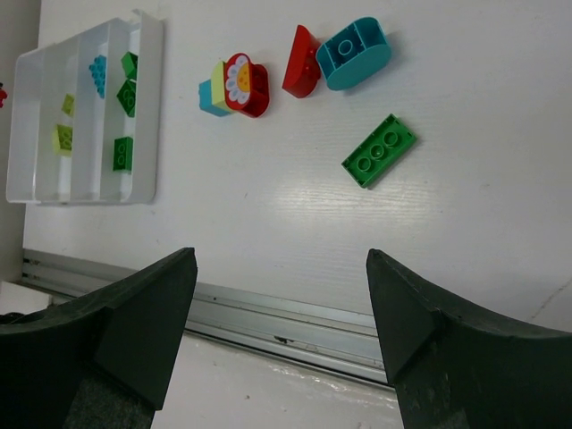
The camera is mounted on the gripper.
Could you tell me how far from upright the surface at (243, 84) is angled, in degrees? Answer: 89°.
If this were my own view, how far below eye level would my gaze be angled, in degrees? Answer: 58°.
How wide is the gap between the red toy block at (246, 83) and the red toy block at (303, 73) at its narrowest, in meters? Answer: 0.039 m.
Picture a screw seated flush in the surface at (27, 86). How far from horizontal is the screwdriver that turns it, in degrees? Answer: 13°.
